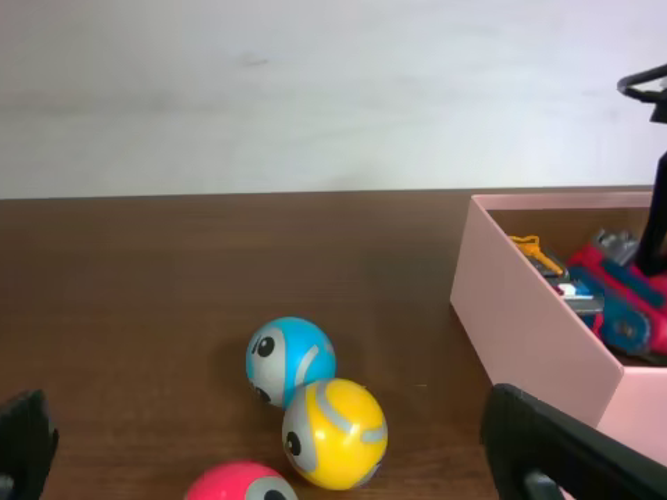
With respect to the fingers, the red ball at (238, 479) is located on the left.
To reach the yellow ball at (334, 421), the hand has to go right.
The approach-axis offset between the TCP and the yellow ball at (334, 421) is 0.099 m.
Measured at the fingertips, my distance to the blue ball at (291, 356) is 0.184 m.
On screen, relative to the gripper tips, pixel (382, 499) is lower.
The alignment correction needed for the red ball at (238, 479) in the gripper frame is 0.015 m left and 0.111 m down.
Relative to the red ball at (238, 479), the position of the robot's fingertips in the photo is higher.
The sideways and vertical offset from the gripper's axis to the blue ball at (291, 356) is 0.012 m right and 0.107 m down.
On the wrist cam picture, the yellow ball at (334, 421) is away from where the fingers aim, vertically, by 0.109 m down.
